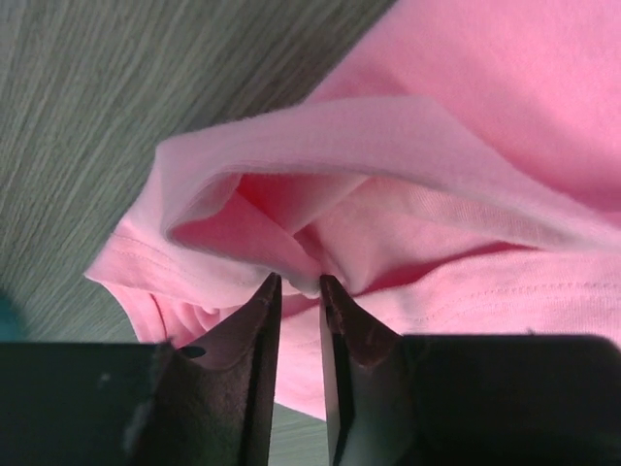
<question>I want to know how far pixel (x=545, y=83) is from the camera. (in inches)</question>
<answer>Approximately 3.7 in</answer>
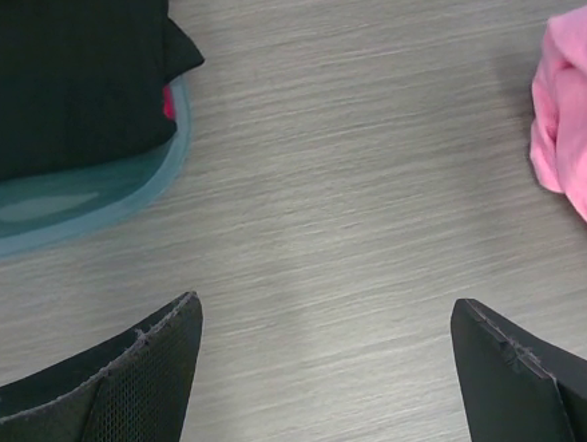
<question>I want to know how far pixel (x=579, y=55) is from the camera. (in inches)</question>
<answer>Approximately 14.0 in</answer>
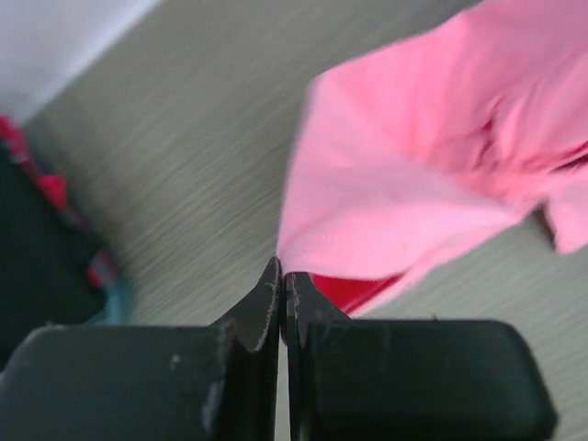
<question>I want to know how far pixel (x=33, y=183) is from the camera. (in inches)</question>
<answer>Approximately 14.5 in</answer>
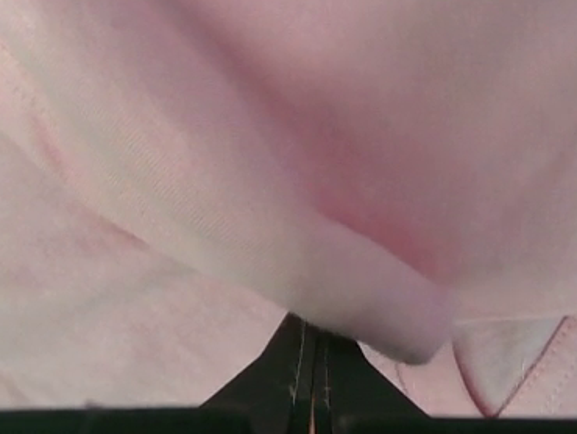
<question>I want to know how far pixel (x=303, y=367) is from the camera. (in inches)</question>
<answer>Approximately 4.0 in</answer>
